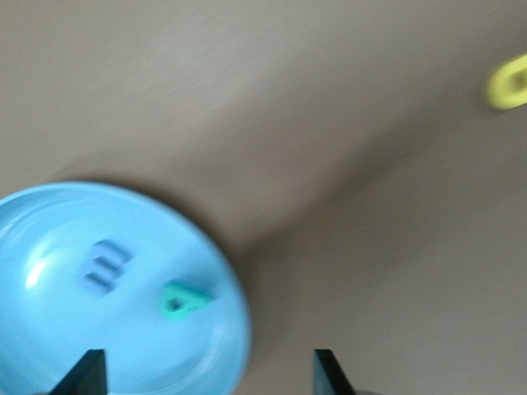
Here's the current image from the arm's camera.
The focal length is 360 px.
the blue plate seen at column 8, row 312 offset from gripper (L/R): 14.9 centimetres left
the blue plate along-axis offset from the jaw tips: 8.7 centimetres
